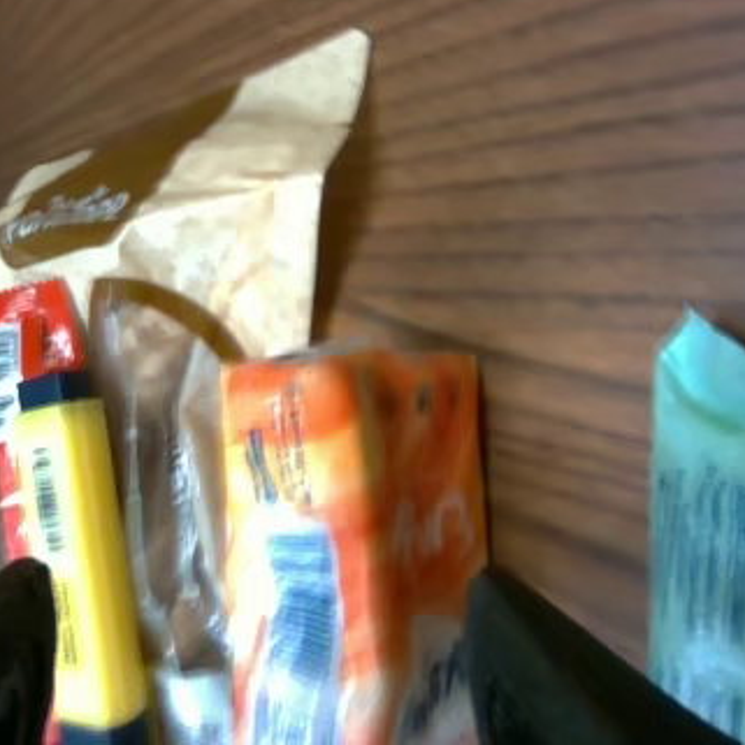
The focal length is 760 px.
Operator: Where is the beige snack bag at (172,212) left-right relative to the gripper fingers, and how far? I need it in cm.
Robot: That's 2.2 cm to the left.
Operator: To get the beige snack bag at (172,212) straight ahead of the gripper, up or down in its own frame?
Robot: You'd move up.
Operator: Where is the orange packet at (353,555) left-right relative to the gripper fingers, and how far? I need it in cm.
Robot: That's 1.3 cm to the right.
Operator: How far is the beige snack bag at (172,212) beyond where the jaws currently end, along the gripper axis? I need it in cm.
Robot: 9.6 cm.
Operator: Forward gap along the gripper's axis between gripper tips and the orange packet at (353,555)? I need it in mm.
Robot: Still 15 mm.
